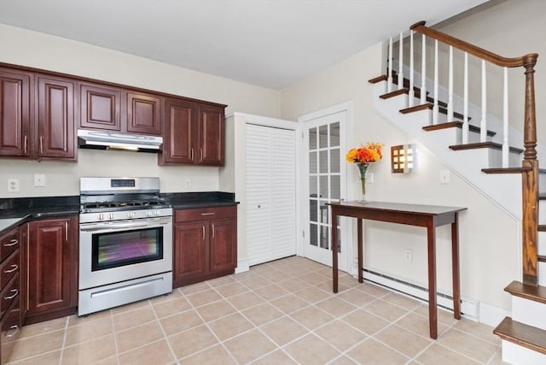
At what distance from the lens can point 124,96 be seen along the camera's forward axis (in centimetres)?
288

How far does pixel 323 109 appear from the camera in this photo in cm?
369

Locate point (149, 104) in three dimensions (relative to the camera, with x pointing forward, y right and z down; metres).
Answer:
(3.04, -1.40, -0.88)

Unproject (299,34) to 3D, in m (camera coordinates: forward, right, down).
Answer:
(2.85, 0.28, -1.56)

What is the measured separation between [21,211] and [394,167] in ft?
11.7

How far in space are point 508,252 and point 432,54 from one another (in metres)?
2.63

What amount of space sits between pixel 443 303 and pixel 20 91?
4266mm

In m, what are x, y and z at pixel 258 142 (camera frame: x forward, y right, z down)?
(3.70, -0.21, -0.55)

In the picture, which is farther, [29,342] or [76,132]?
[76,132]

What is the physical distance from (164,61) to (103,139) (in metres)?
1.36

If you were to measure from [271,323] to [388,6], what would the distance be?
294cm

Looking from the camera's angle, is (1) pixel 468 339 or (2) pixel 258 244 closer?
(1) pixel 468 339

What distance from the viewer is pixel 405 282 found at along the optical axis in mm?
2791

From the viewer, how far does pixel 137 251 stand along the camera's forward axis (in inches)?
107

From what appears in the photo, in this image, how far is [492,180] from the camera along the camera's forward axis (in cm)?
217

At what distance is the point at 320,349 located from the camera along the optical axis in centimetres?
191

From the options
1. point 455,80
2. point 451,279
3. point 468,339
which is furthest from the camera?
point 455,80

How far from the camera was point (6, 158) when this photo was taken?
7.97ft

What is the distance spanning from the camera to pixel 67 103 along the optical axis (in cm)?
259

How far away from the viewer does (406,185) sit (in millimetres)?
2791

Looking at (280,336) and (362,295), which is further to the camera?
(362,295)

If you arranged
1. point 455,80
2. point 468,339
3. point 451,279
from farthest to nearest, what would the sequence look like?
point 455,80, point 451,279, point 468,339

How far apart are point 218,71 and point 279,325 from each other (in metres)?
3.24
